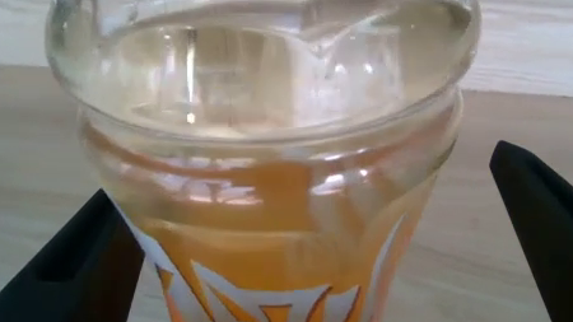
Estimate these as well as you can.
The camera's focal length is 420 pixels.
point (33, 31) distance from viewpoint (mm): 491
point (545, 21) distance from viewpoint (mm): 344
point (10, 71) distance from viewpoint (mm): 511
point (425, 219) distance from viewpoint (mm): 259
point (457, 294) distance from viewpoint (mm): 211
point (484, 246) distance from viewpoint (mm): 237
